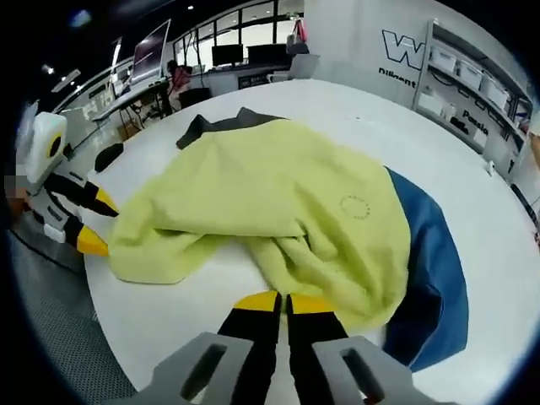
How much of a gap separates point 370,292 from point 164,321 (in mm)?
165

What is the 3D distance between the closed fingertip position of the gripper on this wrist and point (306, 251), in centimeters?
2.7

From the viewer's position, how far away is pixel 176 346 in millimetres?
89

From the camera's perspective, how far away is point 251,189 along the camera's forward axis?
0.494 ft

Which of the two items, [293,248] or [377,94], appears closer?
[293,248]

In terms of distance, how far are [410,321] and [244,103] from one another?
55.3cm

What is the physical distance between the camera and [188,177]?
0.181 metres

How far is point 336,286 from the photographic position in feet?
0.376

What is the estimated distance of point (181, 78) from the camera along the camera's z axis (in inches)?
77.37

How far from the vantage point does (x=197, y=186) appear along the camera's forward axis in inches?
6.42

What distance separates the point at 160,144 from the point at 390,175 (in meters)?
0.406

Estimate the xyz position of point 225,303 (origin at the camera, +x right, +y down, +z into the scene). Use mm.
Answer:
(-41, 70, 118)

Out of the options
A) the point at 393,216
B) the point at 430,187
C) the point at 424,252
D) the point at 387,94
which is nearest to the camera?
the point at 424,252

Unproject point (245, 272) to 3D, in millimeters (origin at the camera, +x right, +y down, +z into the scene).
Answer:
(-27, 49, 135)

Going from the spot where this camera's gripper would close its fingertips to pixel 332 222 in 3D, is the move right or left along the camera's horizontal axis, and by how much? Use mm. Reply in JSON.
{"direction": "right", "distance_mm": 31}

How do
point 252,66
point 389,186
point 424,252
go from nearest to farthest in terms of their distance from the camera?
point 424,252 → point 389,186 → point 252,66

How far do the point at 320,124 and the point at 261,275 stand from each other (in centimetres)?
31.1

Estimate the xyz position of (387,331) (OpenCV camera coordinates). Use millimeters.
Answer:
(85, 95, 97)

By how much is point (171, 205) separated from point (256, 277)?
0.102m

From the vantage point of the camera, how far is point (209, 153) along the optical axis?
204mm

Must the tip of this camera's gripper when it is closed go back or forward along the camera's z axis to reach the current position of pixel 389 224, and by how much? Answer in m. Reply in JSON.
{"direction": "forward", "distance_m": 0.024}

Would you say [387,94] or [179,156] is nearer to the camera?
[179,156]

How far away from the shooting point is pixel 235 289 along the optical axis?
0.411 ft

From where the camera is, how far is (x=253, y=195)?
0.480 ft

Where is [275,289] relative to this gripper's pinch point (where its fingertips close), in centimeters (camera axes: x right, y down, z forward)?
(-1.5, 0.3, -0.5)
